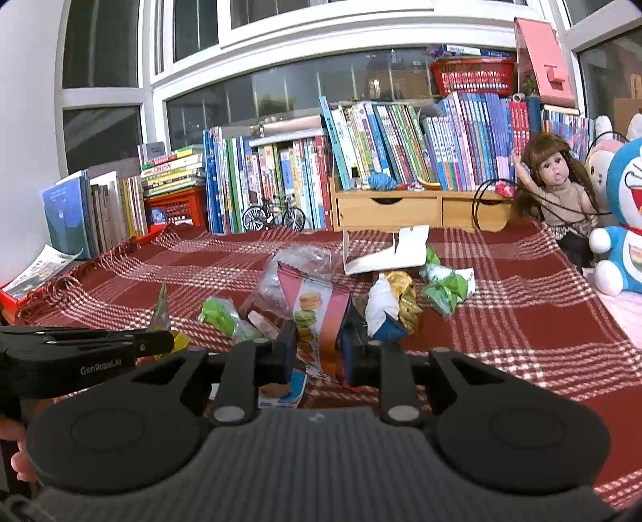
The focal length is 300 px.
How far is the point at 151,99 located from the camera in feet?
3.15

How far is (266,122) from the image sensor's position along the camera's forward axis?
2.441 feet

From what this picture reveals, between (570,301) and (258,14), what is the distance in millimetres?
1118

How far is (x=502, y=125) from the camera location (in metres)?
0.55

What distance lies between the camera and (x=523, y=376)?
0.20 meters

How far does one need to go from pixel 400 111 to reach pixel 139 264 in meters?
0.71

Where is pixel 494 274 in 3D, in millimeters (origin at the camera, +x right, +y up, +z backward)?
(267, -28, -393)

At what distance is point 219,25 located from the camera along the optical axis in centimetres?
75.3

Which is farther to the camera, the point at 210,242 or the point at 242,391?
the point at 210,242

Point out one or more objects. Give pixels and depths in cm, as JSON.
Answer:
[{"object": "doll", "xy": [556, 189], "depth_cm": 43.2}, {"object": "green-white wrapper", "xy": [447, 285], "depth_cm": 31.9}, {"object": "pink macaron snack bag", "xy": [317, 309], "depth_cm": 13.9}, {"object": "wooden drawer box", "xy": [417, 209], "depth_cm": 64.9}, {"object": "model bicycle", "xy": [275, 215], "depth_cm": 77.4}]

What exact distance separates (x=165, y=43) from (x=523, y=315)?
4.663 feet

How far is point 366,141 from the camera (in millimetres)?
694

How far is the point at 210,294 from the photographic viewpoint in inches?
16.87

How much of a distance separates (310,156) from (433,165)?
0.30m

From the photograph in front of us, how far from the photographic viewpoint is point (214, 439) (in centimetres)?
4.7

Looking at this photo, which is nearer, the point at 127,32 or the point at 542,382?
the point at 542,382

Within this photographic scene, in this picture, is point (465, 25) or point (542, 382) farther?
point (465, 25)

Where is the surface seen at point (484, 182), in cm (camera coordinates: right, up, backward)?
(35.9, 15.7, -55.3)
